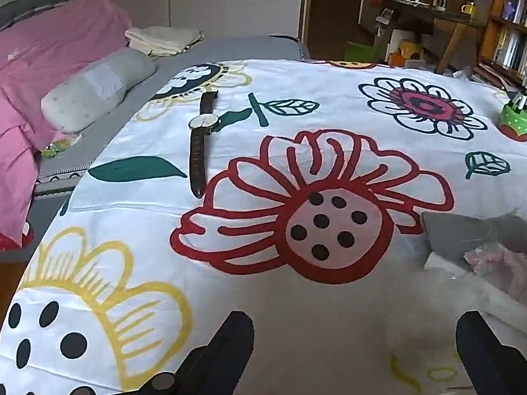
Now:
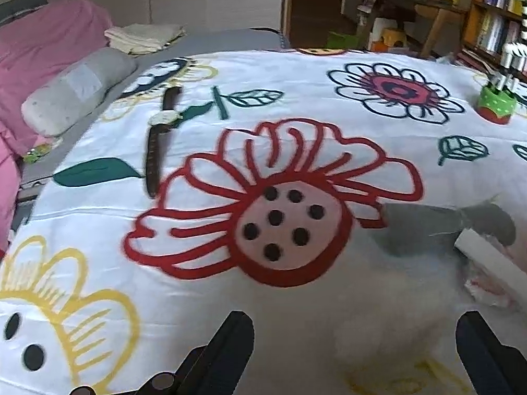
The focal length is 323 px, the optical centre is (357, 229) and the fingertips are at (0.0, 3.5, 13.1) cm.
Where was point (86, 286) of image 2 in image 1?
[133, 277]
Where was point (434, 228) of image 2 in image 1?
[465, 235]
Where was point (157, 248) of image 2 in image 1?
[207, 244]
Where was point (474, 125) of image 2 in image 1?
[496, 142]
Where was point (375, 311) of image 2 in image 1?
[415, 308]
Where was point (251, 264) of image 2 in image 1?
[301, 262]
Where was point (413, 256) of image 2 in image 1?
[447, 260]
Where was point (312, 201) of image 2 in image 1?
[355, 207]
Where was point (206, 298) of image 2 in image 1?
[258, 292]
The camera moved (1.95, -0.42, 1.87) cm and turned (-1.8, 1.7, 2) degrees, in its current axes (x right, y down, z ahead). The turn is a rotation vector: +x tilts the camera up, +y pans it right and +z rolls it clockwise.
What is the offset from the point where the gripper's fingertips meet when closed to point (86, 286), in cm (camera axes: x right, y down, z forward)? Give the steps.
Match in image 1: (133, 277)
Lens distortion: too large to triangulate
Depth by eye ≈ 13.7 cm
Right of the camera ≈ -15.8 cm
Down from the camera ≈ 3.3 cm
From the fingertips = (right, down, depth) − fingertips = (-15.8, 3.3, 13.7) − (0.0, 3.5, 13.1) = (-15.8, -0.2, 0.6) cm
If I closed now, would that point be between the fingertips? no
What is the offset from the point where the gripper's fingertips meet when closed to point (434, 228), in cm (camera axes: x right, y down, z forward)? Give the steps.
Match in image 1: (465, 235)
Lens distortion: too large to triangulate
Depth by eye ≈ 17.4 cm
Right of the camera = (x − centre x) × depth ÷ focal length = (434 − 357) × 17.4 ÷ 323 = 4.1 cm
Down from the camera = (y − centre y) × depth ÷ focal length = (228 − 229) × 17.4 ÷ 323 = -0.1 cm
From the fingertips = (right, down, depth) − fingertips = (4.1, -0.1, 17.4) − (0.0, 3.5, 13.1) = (4.1, -3.6, 4.3) cm
If I closed now, would that point be between the fingertips? no
